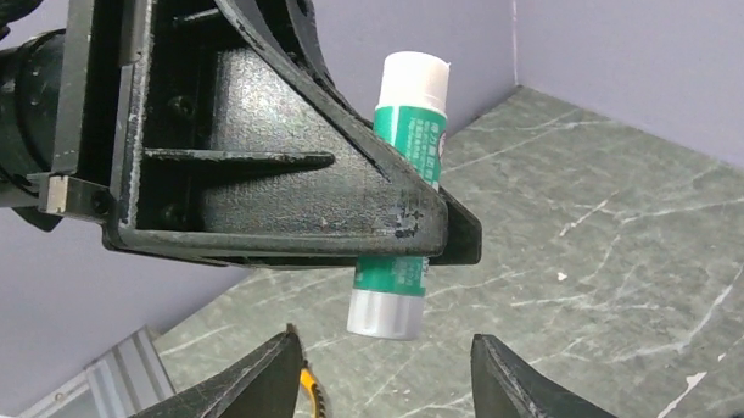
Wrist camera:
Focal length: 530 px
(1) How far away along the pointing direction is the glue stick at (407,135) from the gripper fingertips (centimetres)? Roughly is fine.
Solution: About 3 centimetres
